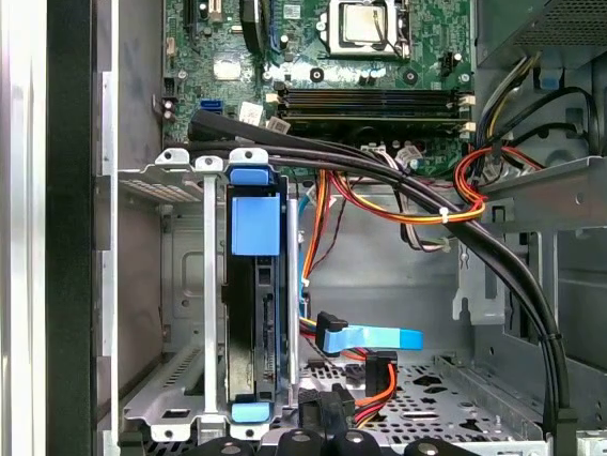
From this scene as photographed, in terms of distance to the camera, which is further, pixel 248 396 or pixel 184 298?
pixel 184 298

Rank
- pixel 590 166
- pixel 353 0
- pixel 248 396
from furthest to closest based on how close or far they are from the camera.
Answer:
pixel 353 0
pixel 590 166
pixel 248 396

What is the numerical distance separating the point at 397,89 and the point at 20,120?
12.00 inches

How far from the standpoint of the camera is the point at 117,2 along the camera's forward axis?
0.597 ft

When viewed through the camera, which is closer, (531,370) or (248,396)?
(248,396)

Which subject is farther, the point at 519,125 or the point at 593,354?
the point at 519,125

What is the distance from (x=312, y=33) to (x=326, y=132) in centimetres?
8.4

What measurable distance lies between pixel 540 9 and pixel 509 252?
6.18 inches

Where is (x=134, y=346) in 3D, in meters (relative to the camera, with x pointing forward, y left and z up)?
(0.252, 0.103, -0.072)

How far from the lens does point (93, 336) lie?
0.553ft

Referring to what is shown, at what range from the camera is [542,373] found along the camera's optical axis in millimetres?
251

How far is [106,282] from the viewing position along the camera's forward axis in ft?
0.571

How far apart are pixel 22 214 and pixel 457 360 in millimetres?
375

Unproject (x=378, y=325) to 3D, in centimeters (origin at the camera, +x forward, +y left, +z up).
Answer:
(34.6, -6.2, -8.0)

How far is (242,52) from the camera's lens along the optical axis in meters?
0.334

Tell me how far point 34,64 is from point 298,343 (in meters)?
0.322

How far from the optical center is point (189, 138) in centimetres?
31.2

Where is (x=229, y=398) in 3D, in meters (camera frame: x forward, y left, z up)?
(0.188, 0.034, -0.077)

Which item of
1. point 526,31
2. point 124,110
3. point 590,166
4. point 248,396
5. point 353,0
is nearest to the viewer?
point 248,396

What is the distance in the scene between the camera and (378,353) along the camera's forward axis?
206mm

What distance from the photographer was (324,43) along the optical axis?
0.335m

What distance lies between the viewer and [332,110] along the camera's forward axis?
0.330 m

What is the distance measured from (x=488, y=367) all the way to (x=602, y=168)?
6.89 inches
